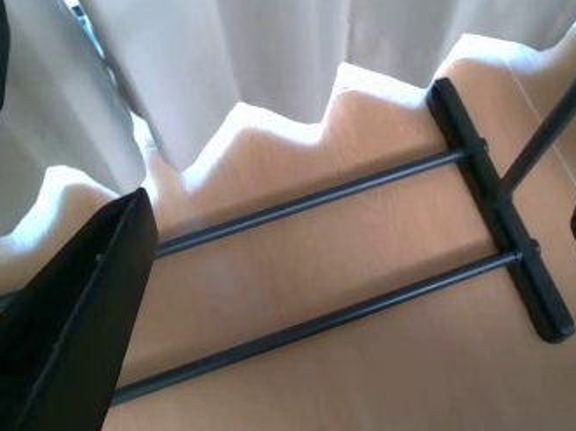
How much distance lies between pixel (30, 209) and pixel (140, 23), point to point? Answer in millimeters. Roughly 371 mm.
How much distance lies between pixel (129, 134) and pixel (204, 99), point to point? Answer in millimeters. Roughly 107 mm.
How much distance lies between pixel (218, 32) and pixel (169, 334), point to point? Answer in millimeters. Roughly 391 mm.
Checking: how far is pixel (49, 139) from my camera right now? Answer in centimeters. Close to 72.3 cm.
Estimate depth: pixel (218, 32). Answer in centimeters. 70.1 cm.
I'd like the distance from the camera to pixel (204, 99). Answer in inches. About 29.8 in.
